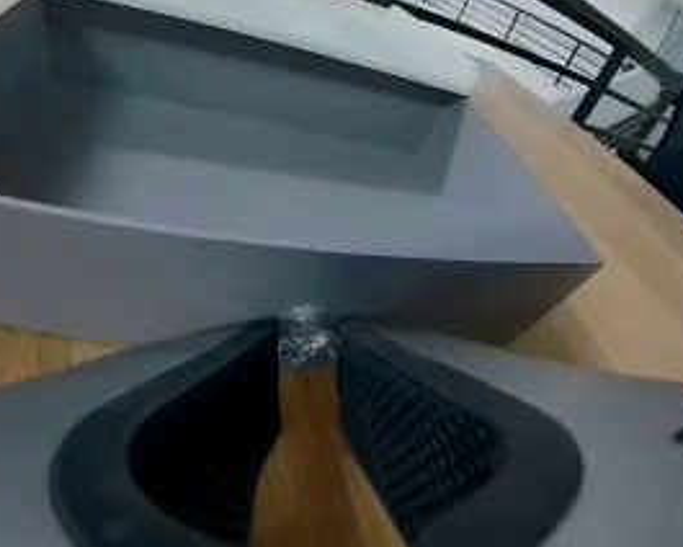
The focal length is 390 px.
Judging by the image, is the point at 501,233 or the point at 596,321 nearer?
the point at 501,233

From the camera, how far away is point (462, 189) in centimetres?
20.2

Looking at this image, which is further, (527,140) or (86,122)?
(527,140)

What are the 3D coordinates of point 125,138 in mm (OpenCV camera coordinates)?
(-96, -55, 149)

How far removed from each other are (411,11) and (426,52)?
2.645 feet

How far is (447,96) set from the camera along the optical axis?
216 millimetres

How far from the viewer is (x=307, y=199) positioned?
0.593ft

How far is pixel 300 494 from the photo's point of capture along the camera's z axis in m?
0.116

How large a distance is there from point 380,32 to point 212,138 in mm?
132

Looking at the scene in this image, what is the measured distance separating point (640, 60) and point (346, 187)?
1.856 metres

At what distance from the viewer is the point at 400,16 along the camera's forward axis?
10.24 inches

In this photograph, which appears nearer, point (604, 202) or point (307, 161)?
point (307, 161)

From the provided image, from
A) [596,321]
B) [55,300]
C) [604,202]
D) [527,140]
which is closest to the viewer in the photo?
[55,300]

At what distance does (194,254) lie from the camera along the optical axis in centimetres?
10.2

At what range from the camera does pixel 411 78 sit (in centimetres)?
19.3

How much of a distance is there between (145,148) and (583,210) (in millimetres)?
373

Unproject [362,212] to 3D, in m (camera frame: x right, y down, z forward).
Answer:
(0.010, -0.029, 0.191)

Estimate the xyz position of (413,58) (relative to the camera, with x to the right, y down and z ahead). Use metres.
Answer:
(0.044, -0.120, 0.198)

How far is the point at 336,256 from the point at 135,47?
0.147 meters

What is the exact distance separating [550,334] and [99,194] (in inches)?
8.87

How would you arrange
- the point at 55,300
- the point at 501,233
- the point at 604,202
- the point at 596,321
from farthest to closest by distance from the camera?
the point at 604,202 > the point at 596,321 > the point at 501,233 > the point at 55,300

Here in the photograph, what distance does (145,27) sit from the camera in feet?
0.477

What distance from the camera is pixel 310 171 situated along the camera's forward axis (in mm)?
193
